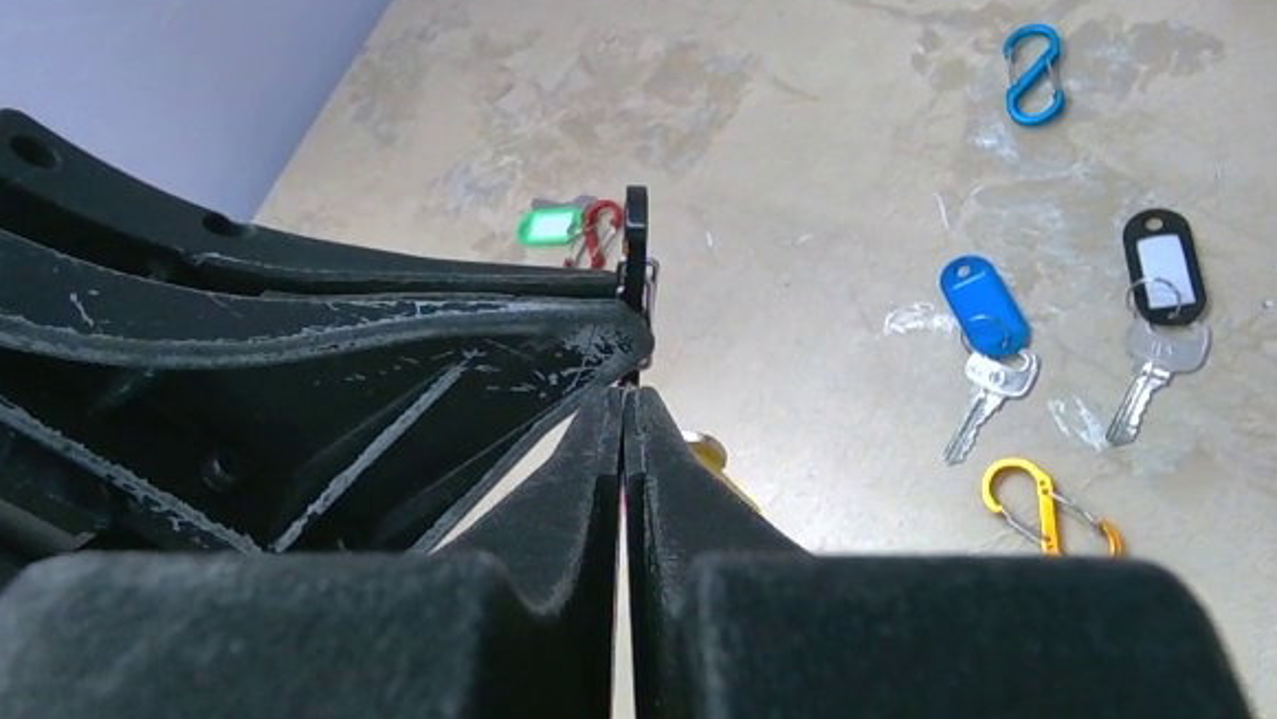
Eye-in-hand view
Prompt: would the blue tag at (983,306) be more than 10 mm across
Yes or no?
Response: Yes

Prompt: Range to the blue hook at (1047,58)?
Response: 36.9 cm

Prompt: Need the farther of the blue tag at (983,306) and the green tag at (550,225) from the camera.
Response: The green tag

